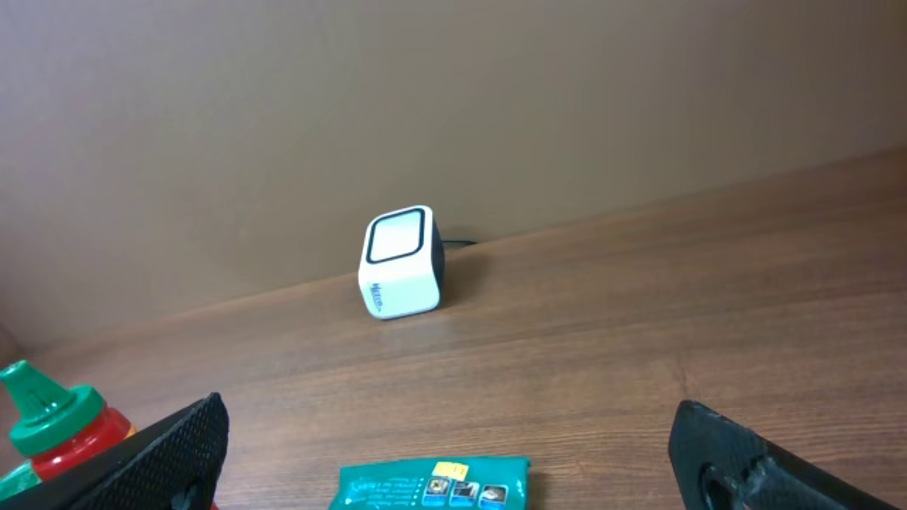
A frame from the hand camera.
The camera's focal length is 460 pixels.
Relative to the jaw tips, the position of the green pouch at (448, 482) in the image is lower.
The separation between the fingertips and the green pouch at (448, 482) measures 212mm.
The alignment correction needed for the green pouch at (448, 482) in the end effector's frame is 1mm to the left and 172mm down.
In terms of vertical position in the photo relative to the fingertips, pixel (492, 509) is further down.
